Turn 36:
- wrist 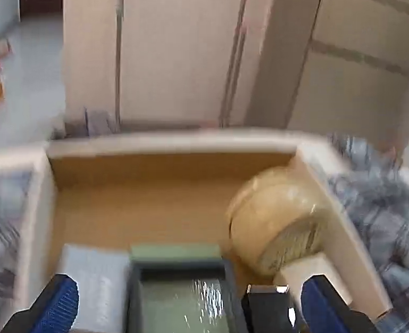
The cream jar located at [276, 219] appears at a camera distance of 20.2 centimeters.
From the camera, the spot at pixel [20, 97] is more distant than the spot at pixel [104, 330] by 173.8 centimeters.
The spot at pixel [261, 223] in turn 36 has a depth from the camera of 20.4 centimeters.
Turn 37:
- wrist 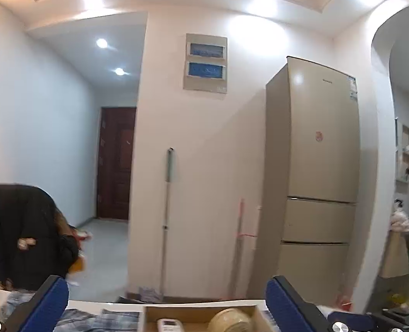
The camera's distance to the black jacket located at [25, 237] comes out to 103.9 centimeters.
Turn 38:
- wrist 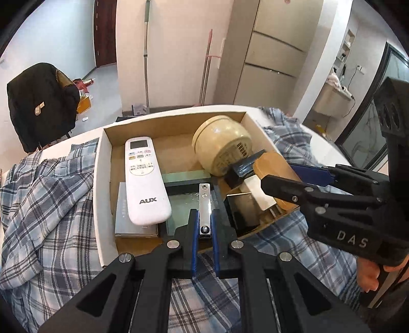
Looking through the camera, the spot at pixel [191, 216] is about 10.9 centimeters away.
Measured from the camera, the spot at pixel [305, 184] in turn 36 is 29.9 centimeters away.
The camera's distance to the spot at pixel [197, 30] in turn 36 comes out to 140.6 centimeters.
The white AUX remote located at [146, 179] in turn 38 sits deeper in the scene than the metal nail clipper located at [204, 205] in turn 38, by 3.3 centimeters.
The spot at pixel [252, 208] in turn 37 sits 170.0 centimeters from the camera.
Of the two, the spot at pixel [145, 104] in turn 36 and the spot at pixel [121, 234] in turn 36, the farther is the spot at pixel [145, 104] in turn 36.
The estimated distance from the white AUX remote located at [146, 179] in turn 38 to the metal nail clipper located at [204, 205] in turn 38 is 7.3 centimeters.
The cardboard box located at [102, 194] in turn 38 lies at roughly 14.9 centimeters from the camera.
